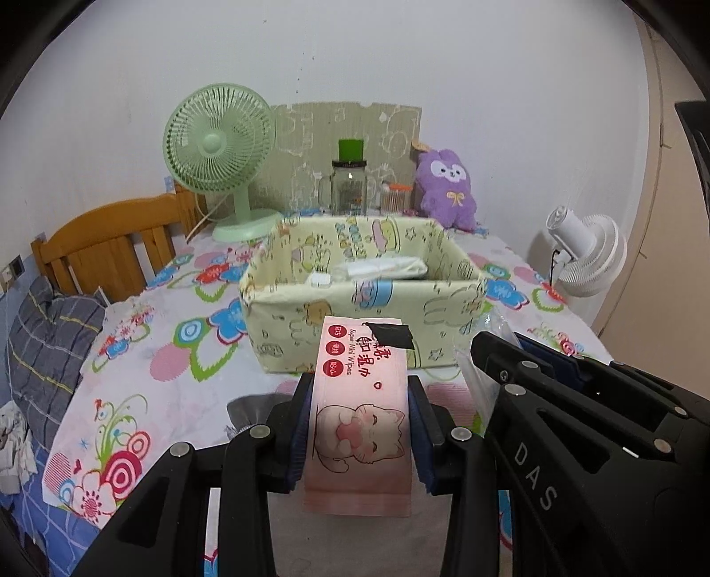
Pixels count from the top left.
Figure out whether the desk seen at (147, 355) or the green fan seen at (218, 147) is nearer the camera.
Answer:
the desk
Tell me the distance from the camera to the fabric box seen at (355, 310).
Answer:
Roughly 199 millimetres.
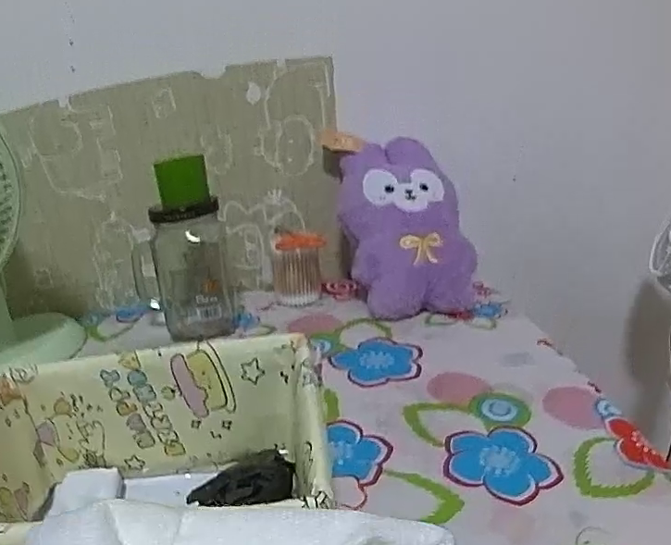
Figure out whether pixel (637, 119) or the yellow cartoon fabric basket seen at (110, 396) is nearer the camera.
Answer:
the yellow cartoon fabric basket seen at (110, 396)
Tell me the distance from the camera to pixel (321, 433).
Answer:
Roughly 231 millimetres.
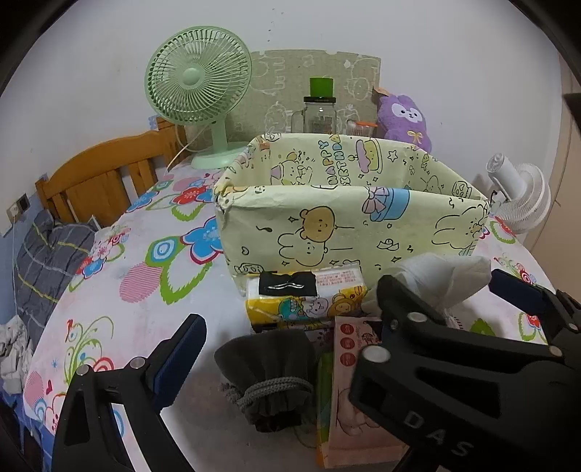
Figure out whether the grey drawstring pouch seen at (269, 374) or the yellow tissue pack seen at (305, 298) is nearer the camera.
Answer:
the grey drawstring pouch
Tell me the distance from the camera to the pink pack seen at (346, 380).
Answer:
Roughly 101 millimetres.
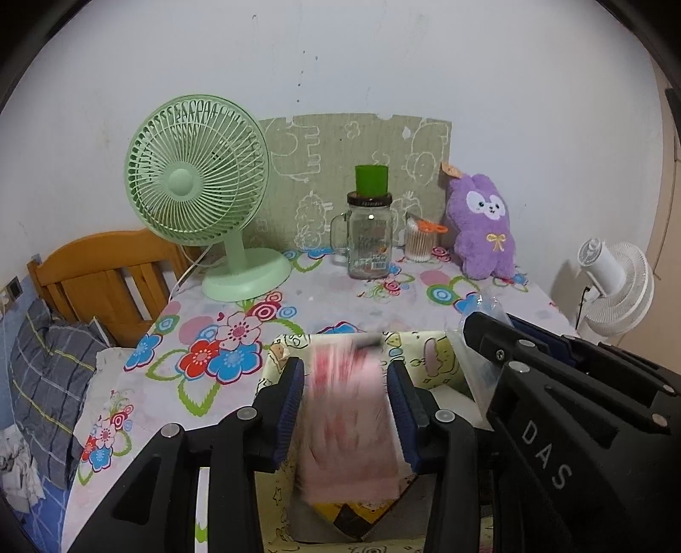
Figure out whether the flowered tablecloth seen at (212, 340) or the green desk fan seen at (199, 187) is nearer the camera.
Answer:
the green desk fan
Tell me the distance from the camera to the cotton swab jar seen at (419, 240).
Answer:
Roughly 472 millimetres.
